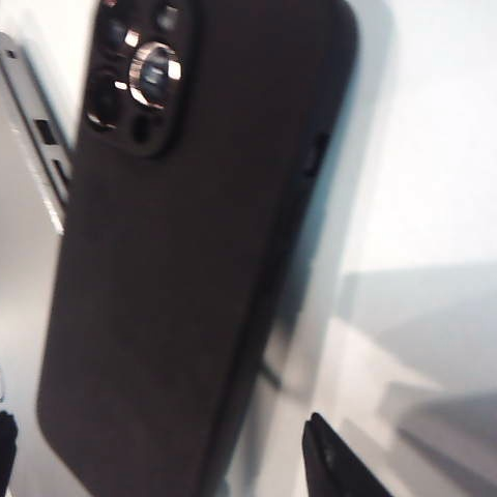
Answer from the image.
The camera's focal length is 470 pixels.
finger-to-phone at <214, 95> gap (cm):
7
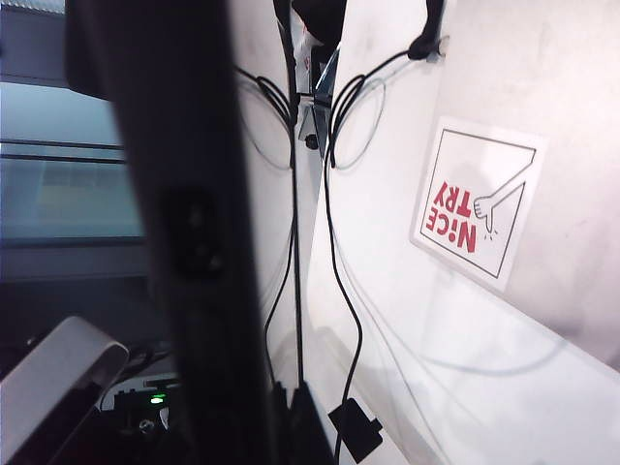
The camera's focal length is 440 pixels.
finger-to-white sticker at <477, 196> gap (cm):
22
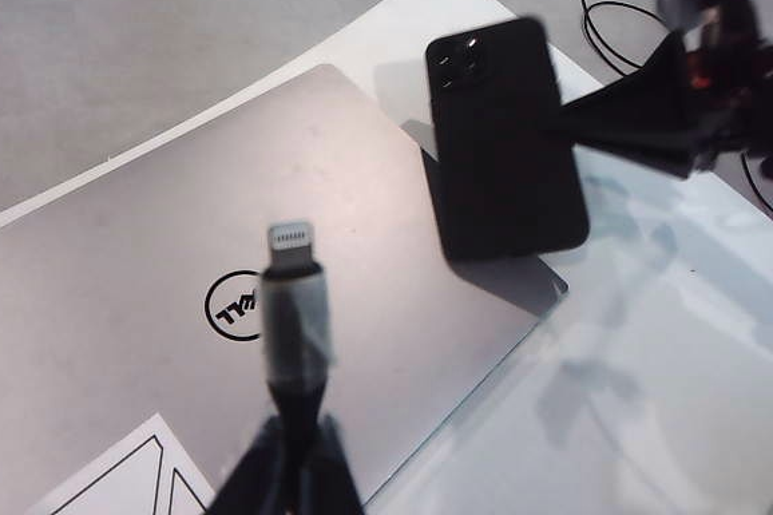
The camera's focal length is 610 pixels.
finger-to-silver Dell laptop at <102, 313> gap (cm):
25
